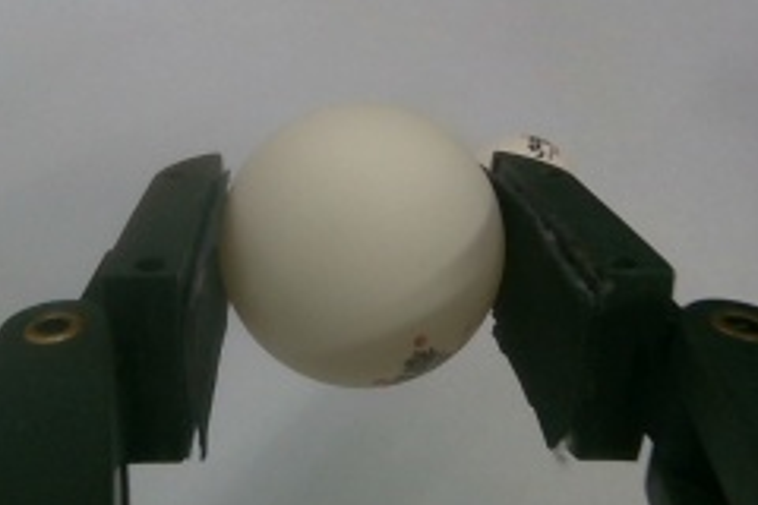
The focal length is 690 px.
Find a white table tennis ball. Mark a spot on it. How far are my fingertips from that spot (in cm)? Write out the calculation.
Where the fingertips would meet: pixel (353, 206), depth ≈ 11.2 cm
White table tennis ball: pixel (361, 231), depth ≈ 6.8 cm
Ahead = object depth - fingertip depth = 6.8 - 11.2 = -4.4 cm
Right of the fingertips ≈ -0.3 cm
Down from the fingertips ≈ 0.0 cm
Total distance = √(ahead² + right² + down²) = √((-4.4)² + (-0.3)² + 0.0²) = 4.4 cm
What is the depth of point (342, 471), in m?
0.19
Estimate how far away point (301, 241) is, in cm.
7.0
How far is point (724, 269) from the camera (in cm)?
27.6
